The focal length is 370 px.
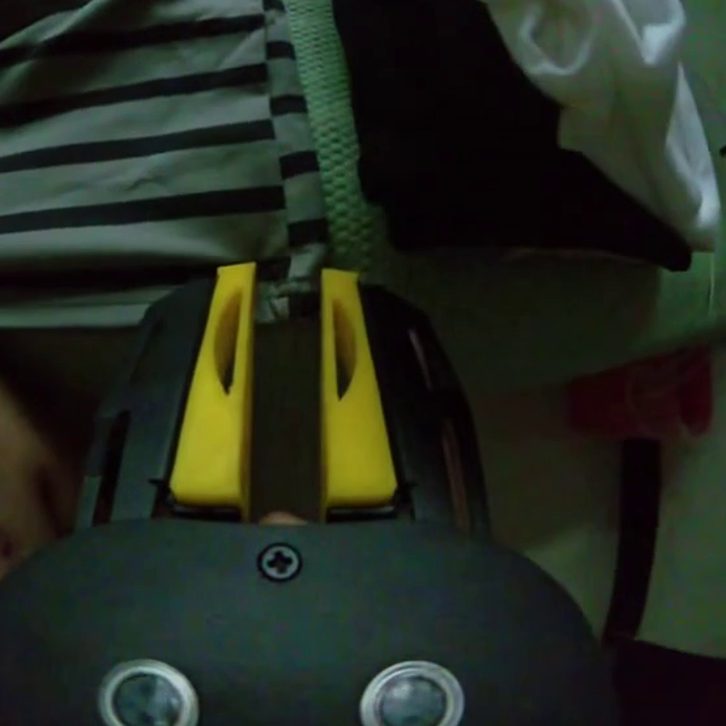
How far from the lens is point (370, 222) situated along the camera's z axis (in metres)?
0.17

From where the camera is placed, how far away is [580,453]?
2.844ft

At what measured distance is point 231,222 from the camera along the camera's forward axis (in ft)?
0.47

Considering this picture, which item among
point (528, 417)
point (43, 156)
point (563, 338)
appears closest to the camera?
point (43, 156)

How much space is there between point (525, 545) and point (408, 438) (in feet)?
2.95

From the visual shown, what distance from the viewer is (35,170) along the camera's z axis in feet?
0.36

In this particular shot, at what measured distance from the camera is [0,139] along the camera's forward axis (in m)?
0.10

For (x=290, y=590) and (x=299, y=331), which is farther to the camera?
(x=299, y=331)

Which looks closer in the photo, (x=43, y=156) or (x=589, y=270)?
(x=43, y=156)

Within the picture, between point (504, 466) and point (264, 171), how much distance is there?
790 mm

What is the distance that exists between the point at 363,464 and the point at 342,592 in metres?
0.03

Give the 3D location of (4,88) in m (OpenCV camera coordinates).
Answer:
(-0.193, -0.143, 0.095)

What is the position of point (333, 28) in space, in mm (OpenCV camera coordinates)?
(-9, -221, 179)

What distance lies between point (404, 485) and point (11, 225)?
0.627 feet

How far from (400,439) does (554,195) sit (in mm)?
109

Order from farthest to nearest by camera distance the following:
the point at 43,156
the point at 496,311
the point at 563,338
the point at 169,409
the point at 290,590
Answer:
1. the point at 563,338
2. the point at 496,311
3. the point at 43,156
4. the point at 169,409
5. the point at 290,590

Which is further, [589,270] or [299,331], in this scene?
[589,270]

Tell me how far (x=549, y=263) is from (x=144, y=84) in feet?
0.82

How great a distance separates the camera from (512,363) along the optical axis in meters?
0.25

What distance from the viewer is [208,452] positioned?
0.07m

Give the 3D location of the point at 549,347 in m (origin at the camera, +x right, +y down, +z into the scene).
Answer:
(0.136, -0.006, 0.256)

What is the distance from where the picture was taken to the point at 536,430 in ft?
2.69

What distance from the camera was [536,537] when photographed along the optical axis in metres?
0.80
